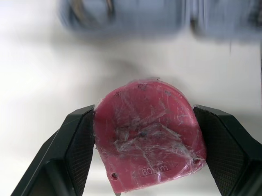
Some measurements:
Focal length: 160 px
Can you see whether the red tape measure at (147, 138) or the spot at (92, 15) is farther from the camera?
The spot at (92, 15) is the farther one.
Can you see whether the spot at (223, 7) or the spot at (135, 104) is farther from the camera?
The spot at (223, 7) is the farther one.
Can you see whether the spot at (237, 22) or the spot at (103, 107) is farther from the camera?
The spot at (237, 22) is the farther one.
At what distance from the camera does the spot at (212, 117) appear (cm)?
Roughly 8.0 centimetres from the viewpoint.
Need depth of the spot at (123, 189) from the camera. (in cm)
Roughly 9.0 centimetres from the viewpoint.
